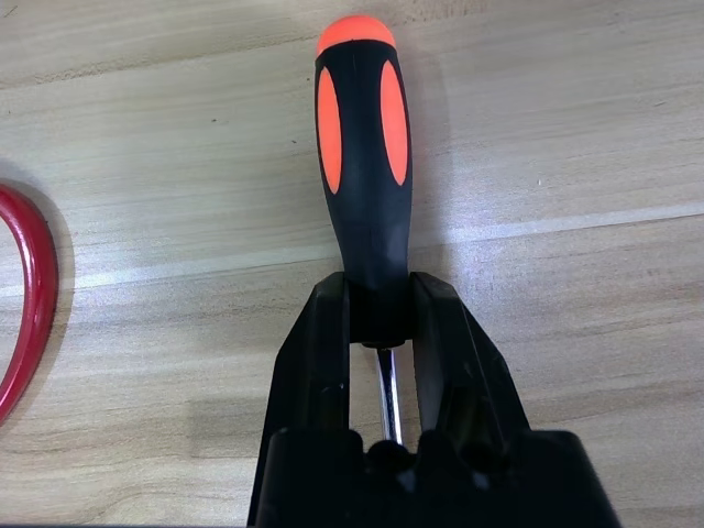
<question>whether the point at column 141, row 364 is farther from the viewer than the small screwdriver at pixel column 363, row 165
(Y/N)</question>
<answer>Y</answer>
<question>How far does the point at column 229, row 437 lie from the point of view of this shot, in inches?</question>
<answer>4.9 inches</answer>
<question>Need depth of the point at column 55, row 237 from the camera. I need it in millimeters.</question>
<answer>134 millimeters</answer>
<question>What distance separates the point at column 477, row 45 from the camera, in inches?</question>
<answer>4.8 inches</answer>
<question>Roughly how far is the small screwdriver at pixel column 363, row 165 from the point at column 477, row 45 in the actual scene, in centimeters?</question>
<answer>5.4 centimeters</answer>
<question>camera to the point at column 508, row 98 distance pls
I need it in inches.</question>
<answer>4.8 inches</answer>
